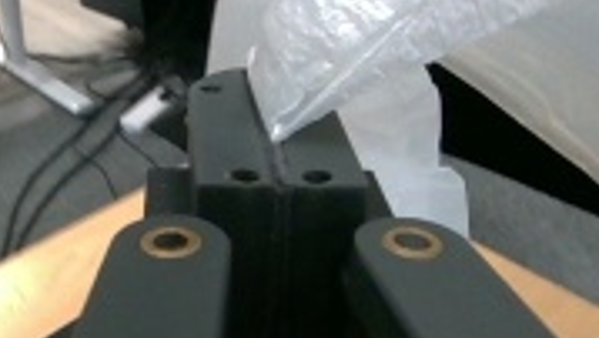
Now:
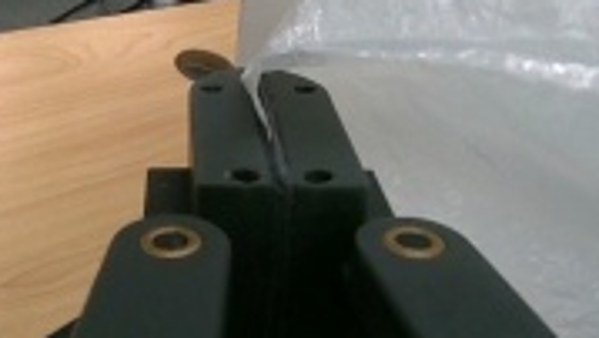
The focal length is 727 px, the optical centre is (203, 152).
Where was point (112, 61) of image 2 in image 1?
[42, 299]
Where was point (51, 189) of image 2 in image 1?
out of view
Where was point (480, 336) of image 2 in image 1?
on the gripper
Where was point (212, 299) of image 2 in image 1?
on the gripper
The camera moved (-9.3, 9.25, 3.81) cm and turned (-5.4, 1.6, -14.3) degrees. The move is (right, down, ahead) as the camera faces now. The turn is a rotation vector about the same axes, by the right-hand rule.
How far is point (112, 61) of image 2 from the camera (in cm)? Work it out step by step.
Same point in image 1: (42, 299)
Lens distortion: small
With the camera's turn undone = (42, 299) rotated by (5.4, -1.6, 14.3) degrees = (0, 184)
Shift in y = 184 − 61 = 123 px
Pixels from centre = 184 − 152 = 32 px
Depth = (focal length × move down − pixels from centre × move ahead) / shift = (727 × 9.25 − 32 × 3.81) / 123 = (6724.75 − 121.92) / 123 = 6602.83 / 123 = 53.7 cm
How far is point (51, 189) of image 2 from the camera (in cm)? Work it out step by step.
Same point in image 1: out of view, so can't triangulate
Depth by eye ≈ 42.2 cm
